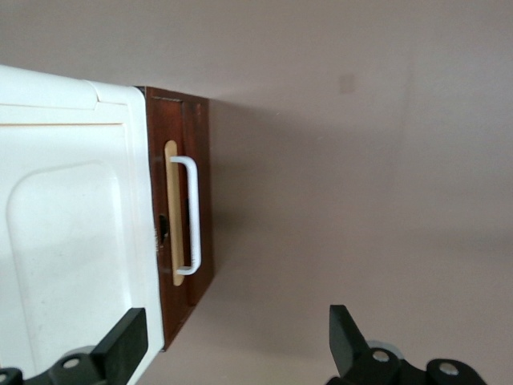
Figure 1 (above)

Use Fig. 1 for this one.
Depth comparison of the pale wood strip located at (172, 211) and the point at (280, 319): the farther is the point at (280, 319).
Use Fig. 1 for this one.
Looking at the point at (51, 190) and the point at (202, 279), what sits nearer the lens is the point at (51, 190).
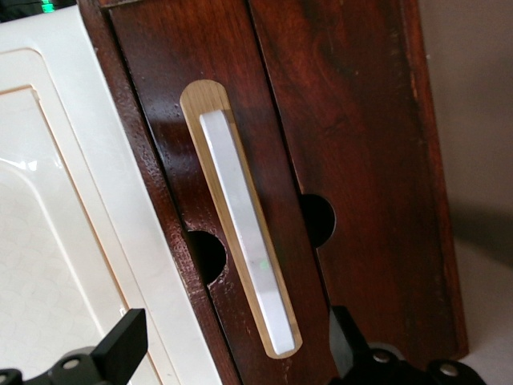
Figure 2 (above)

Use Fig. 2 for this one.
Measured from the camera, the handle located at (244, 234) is 0.18 metres away.
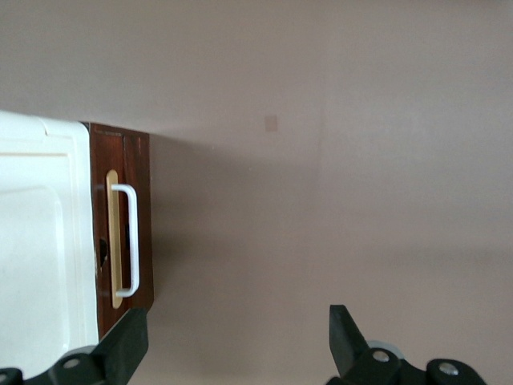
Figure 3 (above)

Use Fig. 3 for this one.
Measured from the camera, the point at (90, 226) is 0.40 metres away.
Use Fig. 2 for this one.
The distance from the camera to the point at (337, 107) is 0.21 metres.
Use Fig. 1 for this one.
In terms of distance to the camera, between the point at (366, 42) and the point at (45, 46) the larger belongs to the point at (45, 46).
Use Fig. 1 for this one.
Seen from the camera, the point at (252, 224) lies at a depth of 0.58 metres.
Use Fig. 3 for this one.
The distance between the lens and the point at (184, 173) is 0.60 metres.
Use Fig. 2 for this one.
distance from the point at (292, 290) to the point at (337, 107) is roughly 0.13 metres
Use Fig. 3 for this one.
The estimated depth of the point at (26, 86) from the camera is 0.58 metres.
